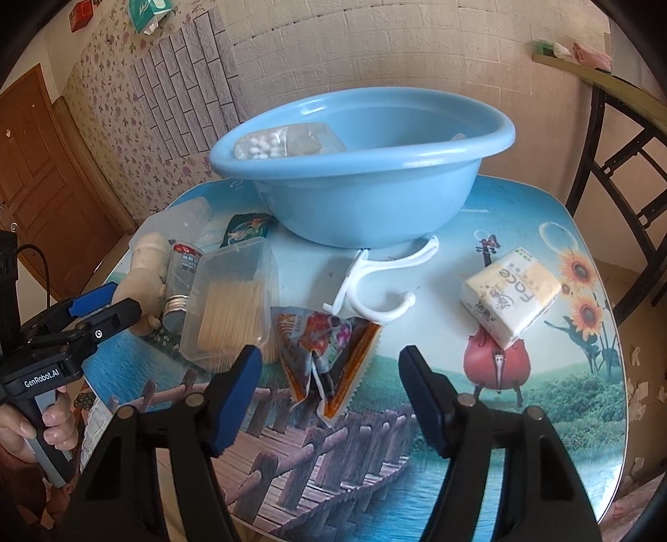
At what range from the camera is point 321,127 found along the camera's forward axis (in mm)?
143

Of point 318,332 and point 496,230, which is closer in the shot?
point 318,332

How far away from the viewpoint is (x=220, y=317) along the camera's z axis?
144 millimetres

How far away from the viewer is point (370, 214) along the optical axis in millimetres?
151

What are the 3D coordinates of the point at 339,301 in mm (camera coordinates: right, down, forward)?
(5, 12, 153)

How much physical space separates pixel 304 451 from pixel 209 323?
0.303ft

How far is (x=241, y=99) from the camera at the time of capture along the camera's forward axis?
684mm

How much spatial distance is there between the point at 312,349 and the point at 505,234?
190 millimetres

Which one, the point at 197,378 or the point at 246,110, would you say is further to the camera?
the point at 246,110

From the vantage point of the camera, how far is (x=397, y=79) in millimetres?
512

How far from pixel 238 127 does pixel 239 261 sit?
15.3 centimetres

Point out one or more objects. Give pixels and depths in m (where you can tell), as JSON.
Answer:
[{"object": "tissue pack", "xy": [511, 292], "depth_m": 0.123}, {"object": "white hook", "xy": [352, 280], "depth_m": 0.161}, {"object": "blue basin", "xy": [363, 167], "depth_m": 0.101}, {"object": "clear toothpick box", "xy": [234, 300]}, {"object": "orange snack packet", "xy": [325, 346], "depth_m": 0.115}]

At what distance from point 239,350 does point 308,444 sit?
0.063 metres

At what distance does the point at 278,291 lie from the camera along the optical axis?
0.605 feet

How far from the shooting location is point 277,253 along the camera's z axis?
0.215 metres

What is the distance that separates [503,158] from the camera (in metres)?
0.561

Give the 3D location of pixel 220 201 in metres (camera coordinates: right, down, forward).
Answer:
(-0.152, -0.111, 0.318)

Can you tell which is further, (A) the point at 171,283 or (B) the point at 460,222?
(B) the point at 460,222
